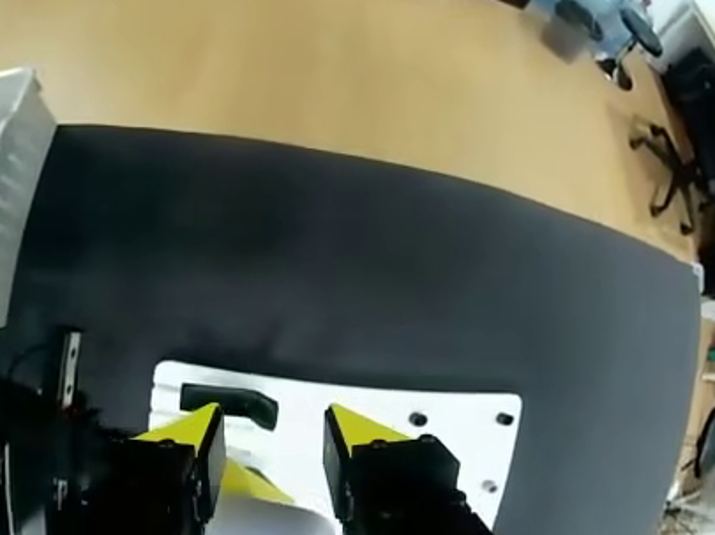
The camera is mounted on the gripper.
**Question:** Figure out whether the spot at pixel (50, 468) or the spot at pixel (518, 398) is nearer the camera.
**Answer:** The spot at pixel (50, 468).

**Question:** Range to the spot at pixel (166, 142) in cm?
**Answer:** 28.0 cm.

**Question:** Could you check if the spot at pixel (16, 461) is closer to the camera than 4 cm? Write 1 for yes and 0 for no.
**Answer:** 0

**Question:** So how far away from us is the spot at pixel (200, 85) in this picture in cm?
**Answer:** 109.3 cm.

